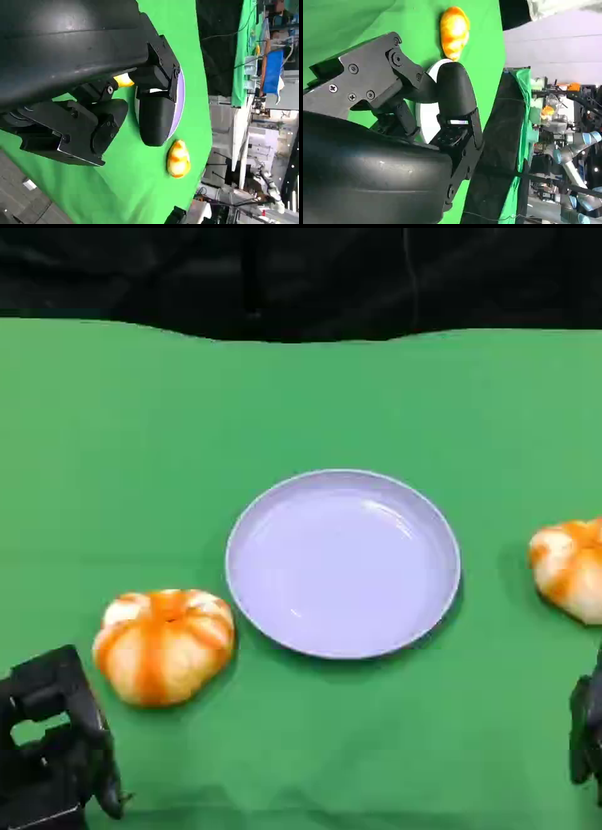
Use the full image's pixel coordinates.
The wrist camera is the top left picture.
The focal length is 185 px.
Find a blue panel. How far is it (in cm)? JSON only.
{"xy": [272, 69], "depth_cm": 103.8}
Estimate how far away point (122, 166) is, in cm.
33.9
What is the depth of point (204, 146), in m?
0.796
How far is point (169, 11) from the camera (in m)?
0.424
